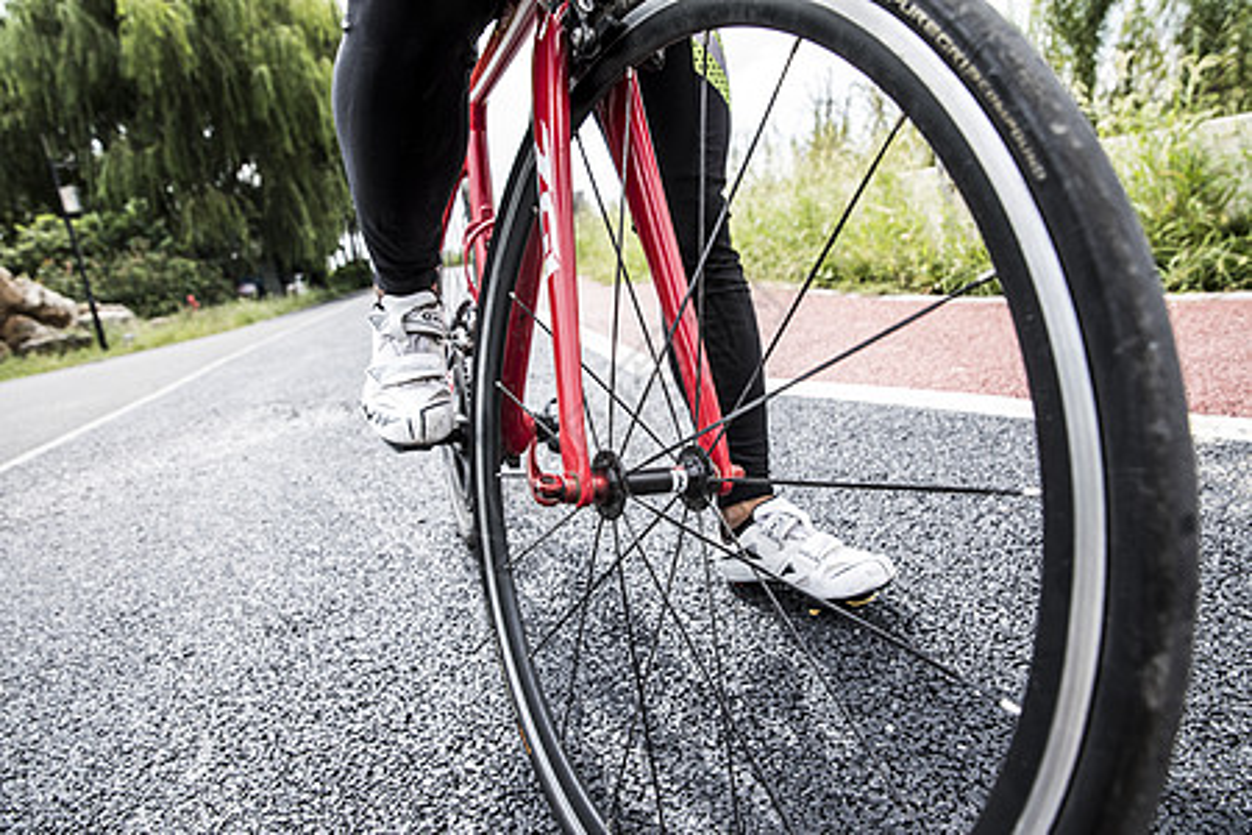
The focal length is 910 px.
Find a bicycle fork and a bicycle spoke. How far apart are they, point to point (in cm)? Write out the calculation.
Bicycle fork: pixel (566, 304), depth ~ 57.7 cm
Bicycle spoke: pixel (719, 224), depth ~ 59.6 cm
Offset across the image ~ 11.3 cm
Depth offset = 59.6 - 57.7 = 1.9 cm
Total distance = sqrt(offset across the image**2 + depth offset**2) = sqrt(11.3**2 + 1.9**2) = 11.5 cm
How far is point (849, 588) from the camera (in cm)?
71.3
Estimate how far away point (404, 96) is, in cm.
66.8
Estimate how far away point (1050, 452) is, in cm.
34.6
